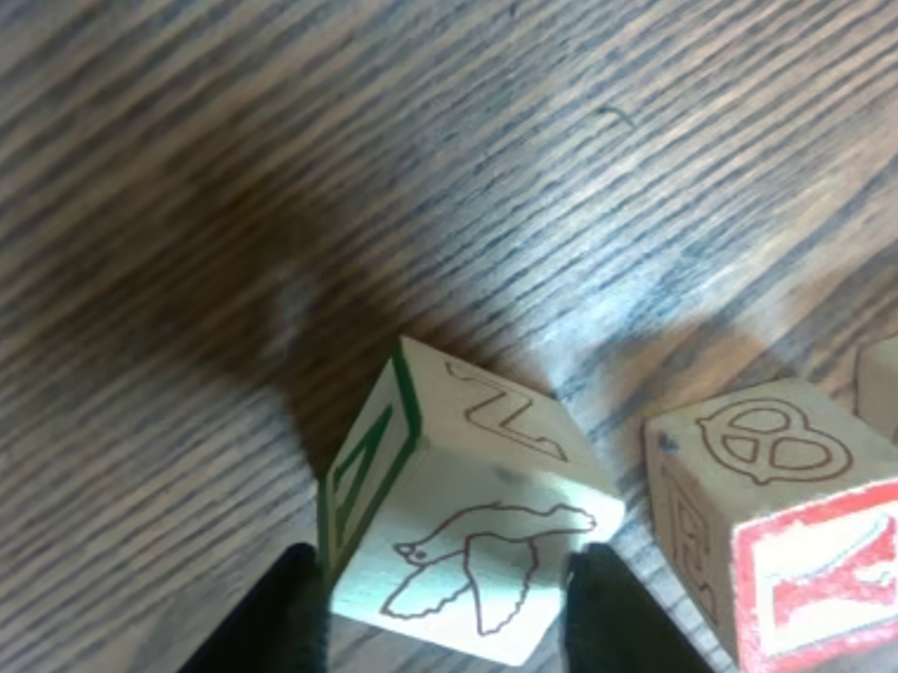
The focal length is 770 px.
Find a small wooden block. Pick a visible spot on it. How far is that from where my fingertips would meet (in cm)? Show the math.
Where the fingertips would meet: pixel (430, 585), depth ≈ 9.5 cm
Small wooden block: pixel (790, 497), depth ≈ 10.4 cm
Ahead = object depth − fingertip depth = 10.4 − 9.5 = 0.9 cm
Right of the fingertips ≈ 4.9 cm
Down from the fingertips ≈ -0.9 cm
Straight-line distance = √(ahead² + right² + down²) = √(0.9² + 4.9² + (-0.9)²) = 5.1 cm
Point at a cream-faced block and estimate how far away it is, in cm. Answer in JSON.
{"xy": [469, 492], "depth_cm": 9.3}
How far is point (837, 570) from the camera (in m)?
0.108
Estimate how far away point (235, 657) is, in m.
0.066
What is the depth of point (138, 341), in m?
0.112
